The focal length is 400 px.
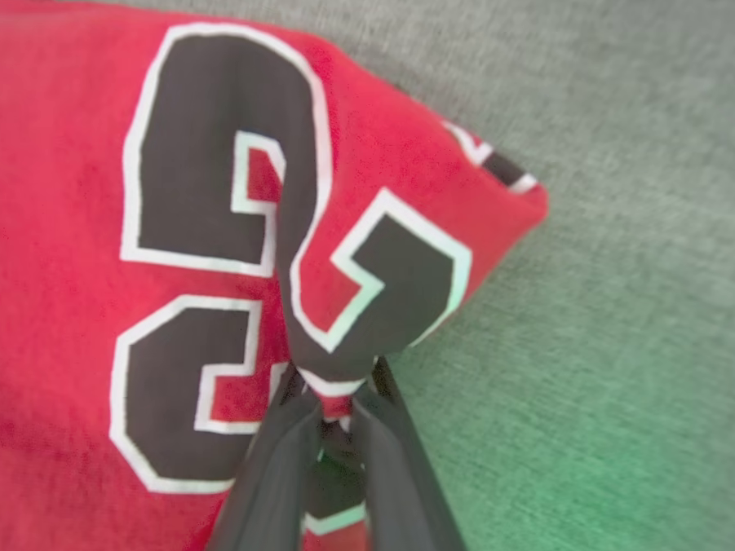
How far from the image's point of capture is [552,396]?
0.093 meters

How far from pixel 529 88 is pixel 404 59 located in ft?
0.099

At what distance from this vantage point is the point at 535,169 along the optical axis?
0.095 m

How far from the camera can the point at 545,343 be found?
94 millimetres

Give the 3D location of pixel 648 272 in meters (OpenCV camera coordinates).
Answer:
(0.058, 0.000, 0.089)

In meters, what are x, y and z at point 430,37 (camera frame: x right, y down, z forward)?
(0.015, -0.057, 0.102)

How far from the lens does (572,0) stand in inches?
3.74

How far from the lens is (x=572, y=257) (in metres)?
0.093

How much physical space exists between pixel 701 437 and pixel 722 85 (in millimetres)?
72

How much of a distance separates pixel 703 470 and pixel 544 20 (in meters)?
0.103

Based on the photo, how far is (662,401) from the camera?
3.48 inches

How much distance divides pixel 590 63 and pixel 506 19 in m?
0.021

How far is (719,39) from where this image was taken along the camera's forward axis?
0.289ft

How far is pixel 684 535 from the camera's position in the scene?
0.087 metres

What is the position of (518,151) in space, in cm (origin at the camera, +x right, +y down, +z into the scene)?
(3.3, -2.8, 9.6)

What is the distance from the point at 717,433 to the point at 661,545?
1.10 inches

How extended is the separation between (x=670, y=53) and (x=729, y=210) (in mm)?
34

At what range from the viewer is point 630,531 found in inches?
3.53
